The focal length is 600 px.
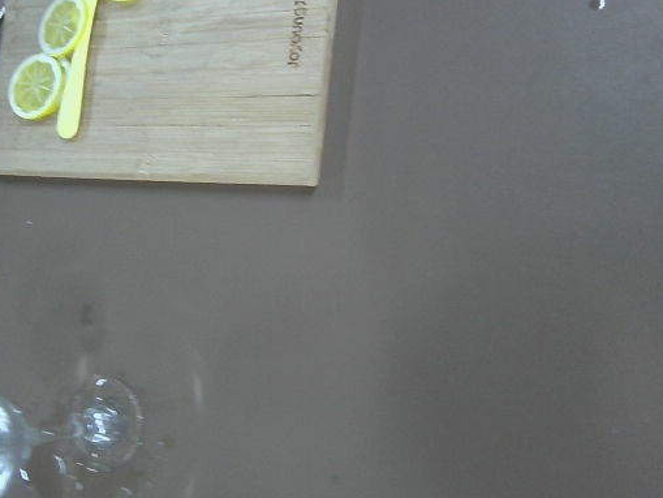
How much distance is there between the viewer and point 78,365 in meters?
0.491

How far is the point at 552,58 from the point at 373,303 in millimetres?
202

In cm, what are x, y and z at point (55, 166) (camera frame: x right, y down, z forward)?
(-23.7, -7.1, 50.8)

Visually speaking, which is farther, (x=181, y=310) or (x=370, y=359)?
(x=181, y=310)

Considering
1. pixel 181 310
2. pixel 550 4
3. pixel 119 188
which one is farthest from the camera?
pixel 119 188

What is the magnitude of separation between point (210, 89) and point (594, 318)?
1.046 feet

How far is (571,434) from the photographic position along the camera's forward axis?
0.370 metres

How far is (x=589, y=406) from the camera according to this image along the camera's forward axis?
36.9 centimetres

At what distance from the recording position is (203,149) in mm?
462

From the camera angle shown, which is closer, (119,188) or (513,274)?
(513,274)

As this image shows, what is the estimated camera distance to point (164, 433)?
457 mm

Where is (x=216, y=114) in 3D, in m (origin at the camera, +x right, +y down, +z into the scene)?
(-0.089, -0.104, 0.462)

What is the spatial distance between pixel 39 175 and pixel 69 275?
0.096 metres

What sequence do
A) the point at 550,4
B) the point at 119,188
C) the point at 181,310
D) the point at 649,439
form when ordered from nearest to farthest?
the point at 649,439 < the point at 550,4 < the point at 181,310 < the point at 119,188

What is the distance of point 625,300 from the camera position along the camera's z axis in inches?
14.59

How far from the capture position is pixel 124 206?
49.8 cm

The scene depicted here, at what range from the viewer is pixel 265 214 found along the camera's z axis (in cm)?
45.5

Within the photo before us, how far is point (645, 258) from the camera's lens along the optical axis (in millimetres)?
371

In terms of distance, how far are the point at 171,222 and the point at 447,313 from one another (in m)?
0.230

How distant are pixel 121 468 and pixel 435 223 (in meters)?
0.306

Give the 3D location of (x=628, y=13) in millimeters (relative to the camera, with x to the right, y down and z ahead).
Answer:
(190, -151, 393)

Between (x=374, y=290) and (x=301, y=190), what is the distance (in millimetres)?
93

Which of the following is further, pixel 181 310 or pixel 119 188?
pixel 119 188
